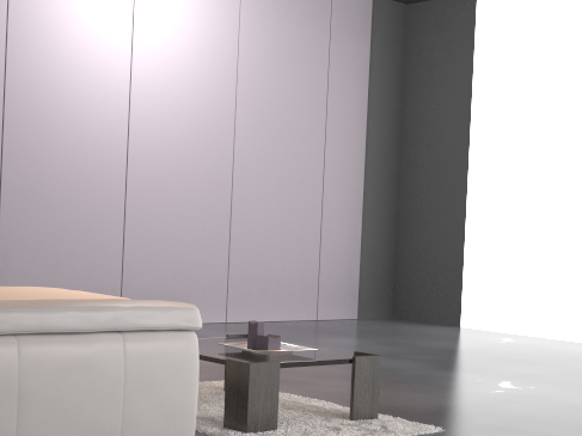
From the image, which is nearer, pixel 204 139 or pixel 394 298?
pixel 204 139

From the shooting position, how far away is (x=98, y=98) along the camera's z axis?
316 inches

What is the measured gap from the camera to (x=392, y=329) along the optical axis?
892cm

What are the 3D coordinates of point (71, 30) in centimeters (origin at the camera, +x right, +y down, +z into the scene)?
(-160, -136, 787)

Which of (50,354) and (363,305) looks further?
(363,305)

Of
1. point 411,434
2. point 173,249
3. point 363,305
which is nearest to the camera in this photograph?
point 411,434

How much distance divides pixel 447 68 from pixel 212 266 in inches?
114

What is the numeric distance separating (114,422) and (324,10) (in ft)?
21.8

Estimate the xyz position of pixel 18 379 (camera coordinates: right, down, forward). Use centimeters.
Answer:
(-79, 47, 309)

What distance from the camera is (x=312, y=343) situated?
24.6 ft

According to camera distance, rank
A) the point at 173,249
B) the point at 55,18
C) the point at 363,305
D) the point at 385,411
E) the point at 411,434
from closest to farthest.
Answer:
the point at 411,434 < the point at 385,411 < the point at 55,18 < the point at 173,249 < the point at 363,305

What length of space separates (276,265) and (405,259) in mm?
1473

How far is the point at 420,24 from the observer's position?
9974 millimetres

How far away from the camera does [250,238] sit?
8945 mm

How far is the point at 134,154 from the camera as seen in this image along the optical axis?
324 inches

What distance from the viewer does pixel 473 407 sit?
491cm

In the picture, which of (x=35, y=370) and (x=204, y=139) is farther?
(x=204, y=139)

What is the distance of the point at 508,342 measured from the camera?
8190mm

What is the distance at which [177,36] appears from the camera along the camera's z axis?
845cm

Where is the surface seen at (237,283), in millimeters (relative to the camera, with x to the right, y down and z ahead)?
(-446, 551, 8870)

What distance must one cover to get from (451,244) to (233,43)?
265 cm

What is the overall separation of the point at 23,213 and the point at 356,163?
10.7ft

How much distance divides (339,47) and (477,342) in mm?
3057
